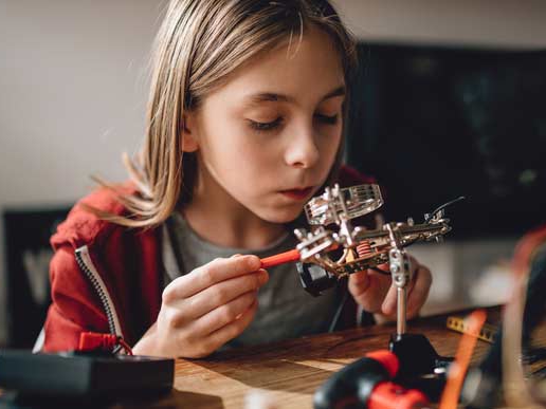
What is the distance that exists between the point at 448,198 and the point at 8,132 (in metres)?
1.89

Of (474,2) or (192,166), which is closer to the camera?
(192,166)

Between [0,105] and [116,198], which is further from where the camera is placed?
[0,105]

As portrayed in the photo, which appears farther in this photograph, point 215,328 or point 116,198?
point 116,198

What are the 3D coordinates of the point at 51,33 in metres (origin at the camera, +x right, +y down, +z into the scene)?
(-0.89, -0.69, 2.62)

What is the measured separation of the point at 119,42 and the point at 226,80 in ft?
6.52

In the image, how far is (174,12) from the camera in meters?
0.99

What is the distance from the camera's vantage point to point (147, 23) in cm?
275

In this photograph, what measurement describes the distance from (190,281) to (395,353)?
240mm

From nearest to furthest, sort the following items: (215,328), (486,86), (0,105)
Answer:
1. (215,328)
2. (486,86)
3. (0,105)

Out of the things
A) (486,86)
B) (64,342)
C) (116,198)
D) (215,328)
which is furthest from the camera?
(486,86)

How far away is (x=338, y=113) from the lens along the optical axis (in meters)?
0.90

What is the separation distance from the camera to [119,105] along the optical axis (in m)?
2.74

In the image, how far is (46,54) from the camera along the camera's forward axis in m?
2.62

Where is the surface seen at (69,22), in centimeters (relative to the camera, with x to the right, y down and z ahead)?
(-83, -74, 263)

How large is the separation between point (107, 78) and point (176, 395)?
2.29 m

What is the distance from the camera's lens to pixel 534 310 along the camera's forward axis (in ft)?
2.03

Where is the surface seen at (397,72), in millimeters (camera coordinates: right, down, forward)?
(583, -620, 2967)

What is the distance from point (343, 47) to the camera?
938mm

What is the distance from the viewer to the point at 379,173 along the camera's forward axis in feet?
9.42

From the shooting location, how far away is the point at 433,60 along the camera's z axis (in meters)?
3.08

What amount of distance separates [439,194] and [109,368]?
2543mm

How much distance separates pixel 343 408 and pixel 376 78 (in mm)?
2540
